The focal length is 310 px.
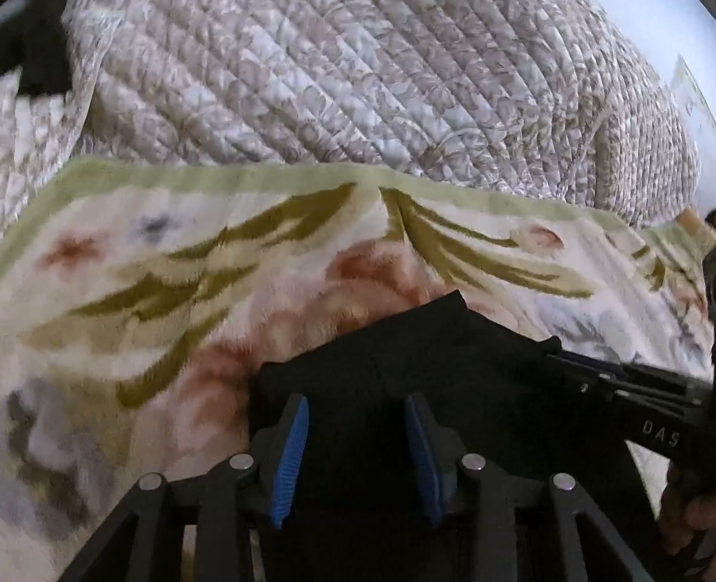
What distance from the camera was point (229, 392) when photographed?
5.68 inches

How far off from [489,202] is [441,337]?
0.991 ft

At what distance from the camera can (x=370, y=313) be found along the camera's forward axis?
18.4cm

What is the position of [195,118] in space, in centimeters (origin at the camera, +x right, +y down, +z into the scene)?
(-18.9, -21.0, 29.6)

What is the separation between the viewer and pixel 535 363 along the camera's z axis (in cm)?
16.0

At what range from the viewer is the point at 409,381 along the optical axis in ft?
0.440

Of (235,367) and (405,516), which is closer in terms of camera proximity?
(405,516)

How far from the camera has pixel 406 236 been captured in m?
0.270

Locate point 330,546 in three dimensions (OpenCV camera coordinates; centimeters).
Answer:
(-1.0, 9.3, 8.7)

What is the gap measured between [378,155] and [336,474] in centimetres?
37.6

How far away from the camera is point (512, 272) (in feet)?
0.884

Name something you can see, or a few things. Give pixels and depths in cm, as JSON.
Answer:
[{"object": "quilted beige coverlet", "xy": [358, 72], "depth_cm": 32.4}, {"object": "fuzzy floral blanket", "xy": [154, 286], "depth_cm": 17.6}]

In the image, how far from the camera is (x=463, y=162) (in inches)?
16.22

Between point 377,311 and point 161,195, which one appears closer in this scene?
point 377,311

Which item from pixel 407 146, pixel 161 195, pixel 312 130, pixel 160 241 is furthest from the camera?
pixel 407 146

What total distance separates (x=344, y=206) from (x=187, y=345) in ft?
0.585

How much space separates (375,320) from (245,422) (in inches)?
3.34

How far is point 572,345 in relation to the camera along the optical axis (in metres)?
0.210
